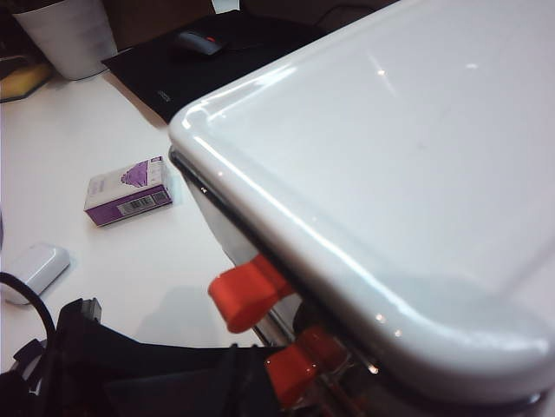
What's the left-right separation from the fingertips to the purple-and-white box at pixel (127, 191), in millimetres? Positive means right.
-139
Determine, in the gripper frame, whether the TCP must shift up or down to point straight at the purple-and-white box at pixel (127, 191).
down
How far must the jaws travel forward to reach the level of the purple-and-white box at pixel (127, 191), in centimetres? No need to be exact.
25
